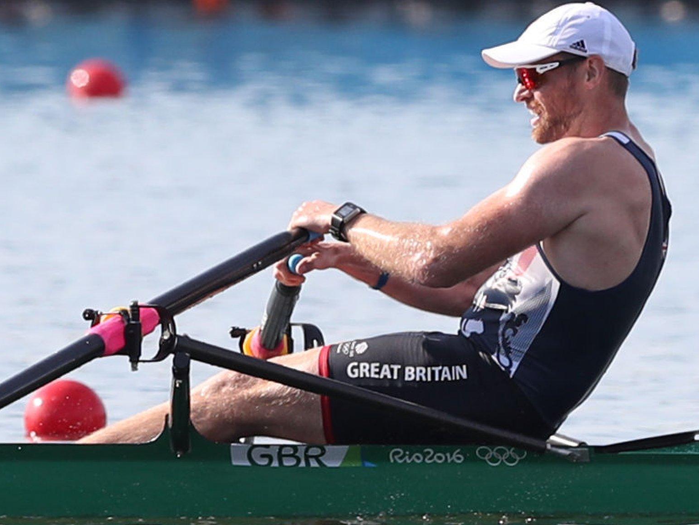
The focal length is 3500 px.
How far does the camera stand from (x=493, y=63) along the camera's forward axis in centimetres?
1048

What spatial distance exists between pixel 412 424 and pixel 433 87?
123 ft

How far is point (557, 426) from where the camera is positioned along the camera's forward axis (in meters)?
10.5

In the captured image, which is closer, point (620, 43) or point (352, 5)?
point (620, 43)

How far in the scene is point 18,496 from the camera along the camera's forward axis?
10306 mm

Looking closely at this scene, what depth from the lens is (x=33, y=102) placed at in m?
42.6

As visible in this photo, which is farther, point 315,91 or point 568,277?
point 315,91

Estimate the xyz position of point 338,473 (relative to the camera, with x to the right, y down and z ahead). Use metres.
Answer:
(-0.03, 0.62, 10.30)

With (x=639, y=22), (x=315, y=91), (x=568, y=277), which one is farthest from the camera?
(x=639, y=22)

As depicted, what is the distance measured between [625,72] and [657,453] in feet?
3.68

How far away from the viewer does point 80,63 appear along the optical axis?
52349 mm

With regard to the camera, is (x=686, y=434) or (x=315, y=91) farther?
(x=315, y=91)

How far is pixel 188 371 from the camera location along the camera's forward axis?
10.1m

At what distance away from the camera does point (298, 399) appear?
10366 mm

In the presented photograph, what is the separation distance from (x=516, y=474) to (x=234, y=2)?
64538mm

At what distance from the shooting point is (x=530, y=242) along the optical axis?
32.2ft

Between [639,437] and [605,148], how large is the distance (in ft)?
16.3

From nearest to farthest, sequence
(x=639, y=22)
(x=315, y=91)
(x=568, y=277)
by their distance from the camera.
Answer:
(x=568, y=277) → (x=315, y=91) → (x=639, y=22)

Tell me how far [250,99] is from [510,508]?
33.9 m

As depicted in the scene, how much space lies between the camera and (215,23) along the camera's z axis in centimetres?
6817

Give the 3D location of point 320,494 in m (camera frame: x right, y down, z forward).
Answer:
(-0.09, 0.69, 10.37)

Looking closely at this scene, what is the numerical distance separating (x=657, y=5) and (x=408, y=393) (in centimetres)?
6173

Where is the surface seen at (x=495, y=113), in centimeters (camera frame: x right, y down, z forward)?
(175, -178, 4170)
